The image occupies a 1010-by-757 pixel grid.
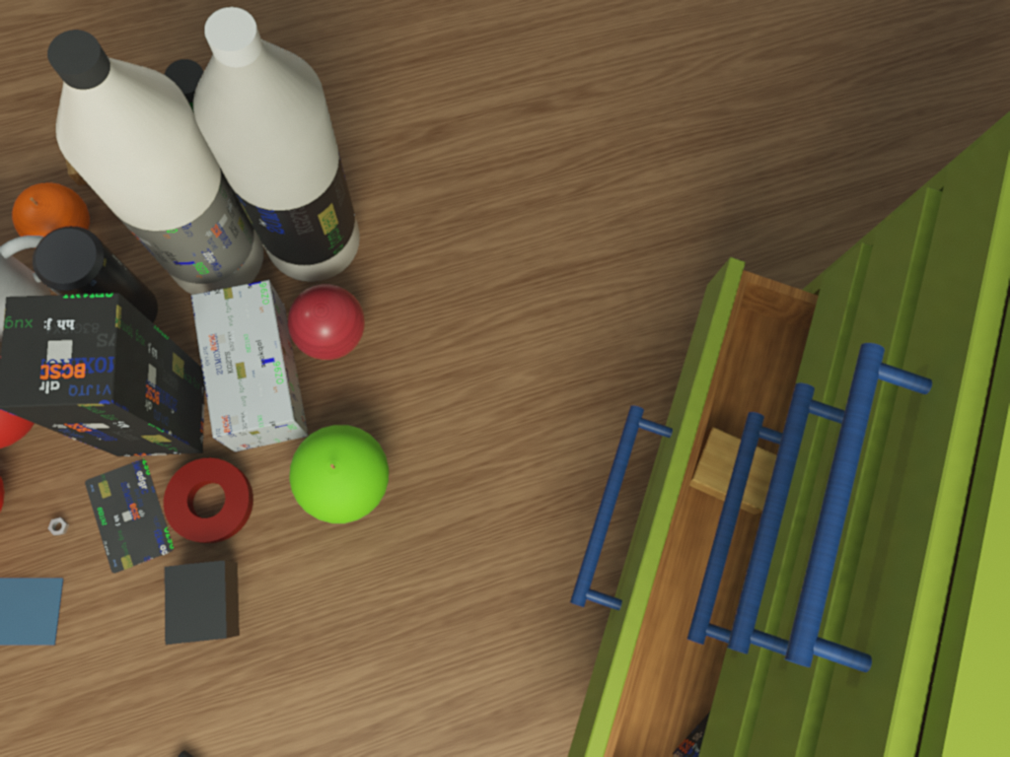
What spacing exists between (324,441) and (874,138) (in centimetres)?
62.7

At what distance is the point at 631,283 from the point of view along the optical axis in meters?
0.820

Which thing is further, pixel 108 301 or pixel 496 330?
pixel 496 330

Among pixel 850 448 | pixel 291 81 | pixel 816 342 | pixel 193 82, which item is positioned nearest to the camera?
pixel 850 448

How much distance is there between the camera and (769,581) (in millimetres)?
532

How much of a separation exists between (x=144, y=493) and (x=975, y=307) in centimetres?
65.0

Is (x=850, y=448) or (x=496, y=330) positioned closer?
(x=850, y=448)

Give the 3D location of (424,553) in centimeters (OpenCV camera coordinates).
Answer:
(-7.0, 15.3, 74.8)

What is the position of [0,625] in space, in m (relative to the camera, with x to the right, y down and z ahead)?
(-0.419, 0.205, 0.711)

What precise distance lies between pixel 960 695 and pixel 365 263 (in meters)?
0.614

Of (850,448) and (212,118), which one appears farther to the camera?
(212,118)

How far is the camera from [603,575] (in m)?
0.753

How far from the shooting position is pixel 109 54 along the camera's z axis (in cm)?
84.6

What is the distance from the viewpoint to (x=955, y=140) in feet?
2.885

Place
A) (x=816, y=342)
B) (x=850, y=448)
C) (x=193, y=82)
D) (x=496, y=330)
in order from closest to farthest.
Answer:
1. (x=850, y=448)
2. (x=816, y=342)
3. (x=193, y=82)
4. (x=496, y=330)

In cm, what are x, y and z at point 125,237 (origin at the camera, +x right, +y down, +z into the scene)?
(-35.4, -13.2, 80.1)

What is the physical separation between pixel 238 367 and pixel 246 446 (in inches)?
3.20

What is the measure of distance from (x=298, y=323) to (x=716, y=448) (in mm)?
361

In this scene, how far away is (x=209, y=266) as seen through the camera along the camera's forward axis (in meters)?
0.723

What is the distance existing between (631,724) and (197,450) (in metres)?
0.423

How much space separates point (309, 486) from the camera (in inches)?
27.05

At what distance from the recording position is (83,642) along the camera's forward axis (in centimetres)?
71.4

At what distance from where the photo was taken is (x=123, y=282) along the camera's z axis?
70.1 centimetres
